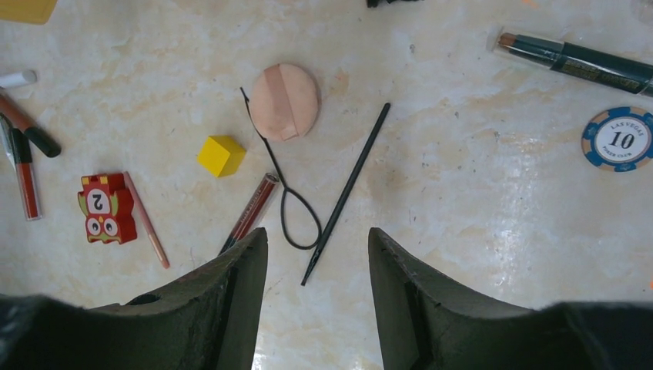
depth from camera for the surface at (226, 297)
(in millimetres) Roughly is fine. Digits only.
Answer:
84
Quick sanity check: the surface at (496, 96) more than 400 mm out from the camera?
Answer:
no
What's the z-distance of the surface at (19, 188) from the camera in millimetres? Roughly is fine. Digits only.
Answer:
388
